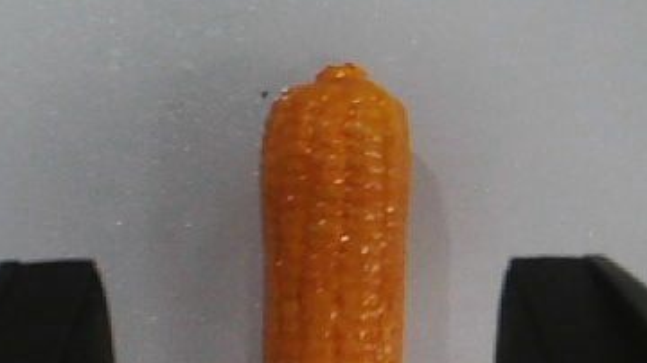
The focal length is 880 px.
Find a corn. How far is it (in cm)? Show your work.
Pixel: (336, 153)
Edge pixels: (266, 302), (403, 302)
Apparent span = 403 - 266 = 137 px
Actual span ≈ 3.7 cm
Depth = focal length × actual span / apparent span = 880 × 3.7 / 137 = 23.8 cm
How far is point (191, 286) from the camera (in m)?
0.28
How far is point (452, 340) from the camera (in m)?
0.27
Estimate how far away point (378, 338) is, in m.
0.24
